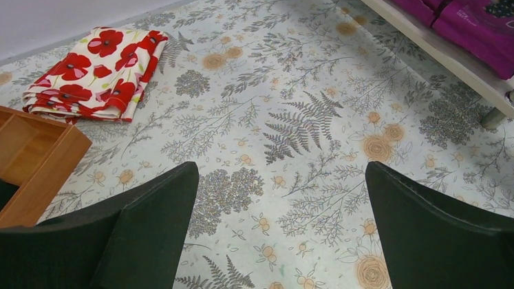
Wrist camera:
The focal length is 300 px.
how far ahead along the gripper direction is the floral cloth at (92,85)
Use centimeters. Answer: roughly 26.1 cm
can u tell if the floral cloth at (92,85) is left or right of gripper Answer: left
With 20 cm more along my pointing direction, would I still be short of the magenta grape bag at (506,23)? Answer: yes
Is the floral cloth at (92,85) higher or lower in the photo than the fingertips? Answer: higher
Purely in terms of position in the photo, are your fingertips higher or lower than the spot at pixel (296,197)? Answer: higher
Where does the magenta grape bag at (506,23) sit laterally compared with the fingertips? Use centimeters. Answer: right: 30.2 cm
